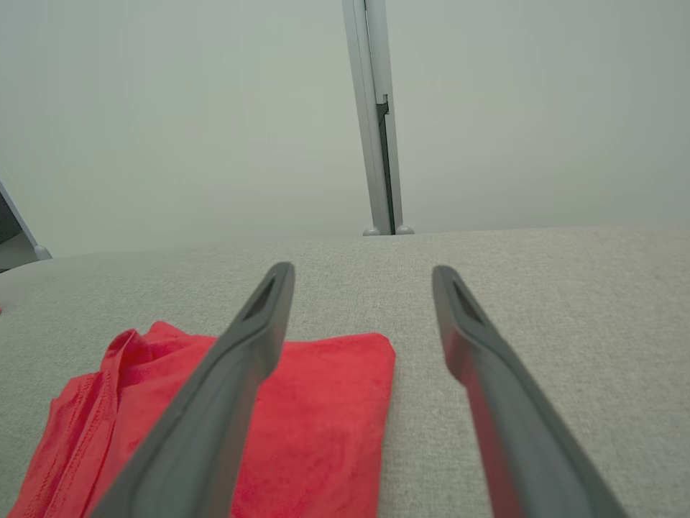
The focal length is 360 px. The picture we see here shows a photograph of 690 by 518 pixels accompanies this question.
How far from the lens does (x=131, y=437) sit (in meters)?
0.187

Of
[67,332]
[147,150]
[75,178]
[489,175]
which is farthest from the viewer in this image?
[75,178]

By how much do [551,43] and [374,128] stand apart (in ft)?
1.033

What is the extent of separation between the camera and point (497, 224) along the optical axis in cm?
68.5

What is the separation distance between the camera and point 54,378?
0.972 ft

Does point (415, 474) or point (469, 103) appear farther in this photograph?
point (469, 103)

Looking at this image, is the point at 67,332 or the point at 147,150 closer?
the point at 67,332

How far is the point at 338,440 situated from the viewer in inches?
6.83

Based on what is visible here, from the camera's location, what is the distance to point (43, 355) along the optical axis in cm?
32.9

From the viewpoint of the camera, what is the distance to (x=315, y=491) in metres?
0.159

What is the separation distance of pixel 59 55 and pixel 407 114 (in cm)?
72.0

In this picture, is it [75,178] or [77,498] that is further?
[75,178]

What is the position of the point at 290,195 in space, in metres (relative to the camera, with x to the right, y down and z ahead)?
(-0.117, -0.138, 0.757)

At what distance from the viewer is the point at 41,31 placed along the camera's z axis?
2.293 feet

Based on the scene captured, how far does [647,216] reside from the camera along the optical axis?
0.600m

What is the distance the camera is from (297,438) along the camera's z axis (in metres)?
0.177

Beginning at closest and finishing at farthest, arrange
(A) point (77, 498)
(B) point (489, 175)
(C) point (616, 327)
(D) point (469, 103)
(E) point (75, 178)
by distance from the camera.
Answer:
(A) point (77, 498) → (C) point (616, 327) → (D) point (469, 103) → (B) point (489, 175) → (E) point (75, 178)

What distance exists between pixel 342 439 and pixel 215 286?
10.26 inches

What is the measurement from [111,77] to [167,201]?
0.270 meters

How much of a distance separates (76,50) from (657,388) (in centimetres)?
101.6

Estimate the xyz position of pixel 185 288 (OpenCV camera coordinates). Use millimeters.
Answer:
(-173, 32, 393)

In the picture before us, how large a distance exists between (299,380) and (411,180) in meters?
0.550

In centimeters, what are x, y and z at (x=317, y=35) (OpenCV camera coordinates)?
(-4.7, -38.1, 58.9)
